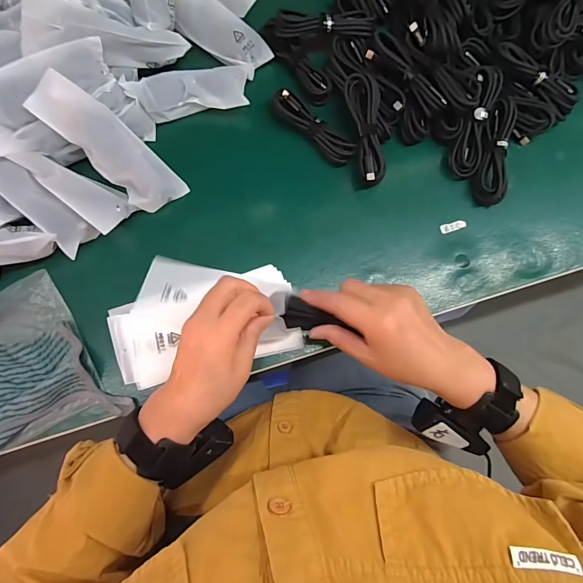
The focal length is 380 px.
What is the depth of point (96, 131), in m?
0.365
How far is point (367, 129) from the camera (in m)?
0.389
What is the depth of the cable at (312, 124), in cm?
41.8
